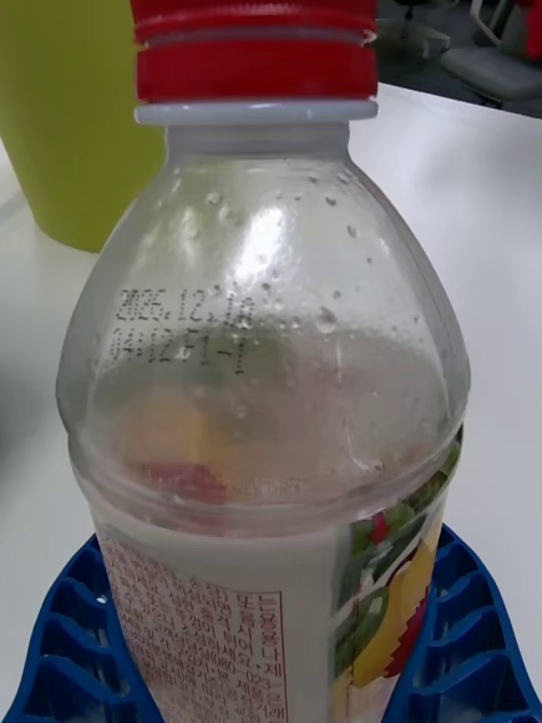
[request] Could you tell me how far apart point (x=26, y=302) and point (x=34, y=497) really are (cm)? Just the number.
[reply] 16.3
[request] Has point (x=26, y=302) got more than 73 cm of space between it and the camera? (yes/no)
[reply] No.
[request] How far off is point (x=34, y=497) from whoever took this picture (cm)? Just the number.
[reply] 26.6
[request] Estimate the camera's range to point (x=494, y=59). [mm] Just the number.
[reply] 2515
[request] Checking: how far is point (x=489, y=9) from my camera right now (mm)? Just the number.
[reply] 3223
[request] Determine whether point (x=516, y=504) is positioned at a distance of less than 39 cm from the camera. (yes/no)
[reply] Yes.
